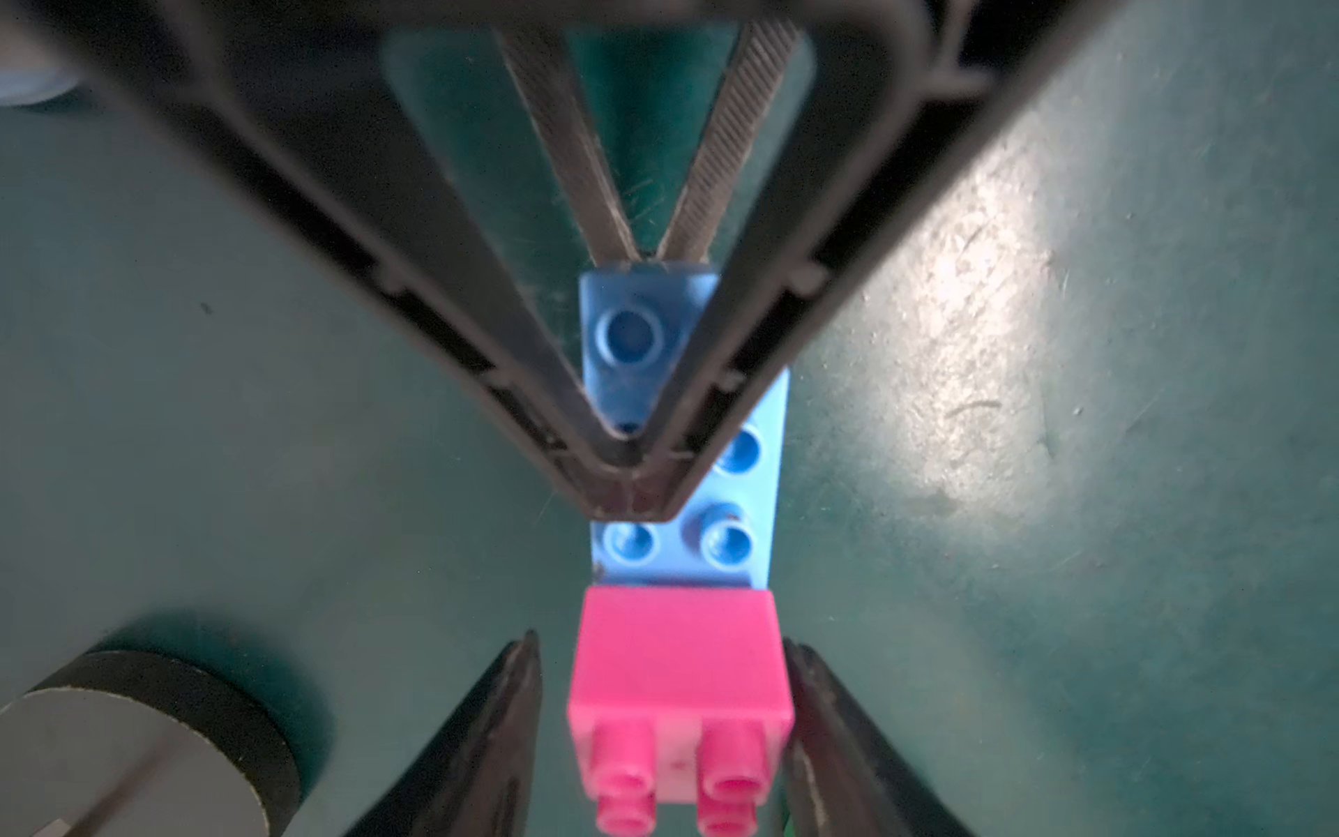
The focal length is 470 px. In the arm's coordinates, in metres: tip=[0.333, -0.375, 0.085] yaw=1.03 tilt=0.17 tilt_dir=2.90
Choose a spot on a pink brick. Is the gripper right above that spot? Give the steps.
Pink brick: pixel (681, 713)
Going straight down, the gripper lands at: (664, 672)
Error right in the picture ≈ 0.003 m
Error up in the picture ≈ 0.020 m (measured parallel to the ground, though from here the point appears below the landing spot)
Picture right, in the arm's axes = (cos(yaw), sin(yaw)) = (cos(1.03), sin(1.03)) = (0.515, 0.857)
Picture up, in the arm's axes = (-sin(yaw), cos(yaw)) = (-0.857, 0.515)
Move = error right × picture right + error up × picture up = 0.003 × (0.515, 0.857) + 0.020 × (-0.857, 0.515) = (-0.016, 0.013) m
Goal = tip + move = (0.333, -0.375) + (-0.016, 0.013) = (0.317, -0.362) m
Distance to move = √((-0.016)² + 0.013²) = 0.021 m
Lined up (within 0.02 m)? 0.021 ≥ 0.02, so no
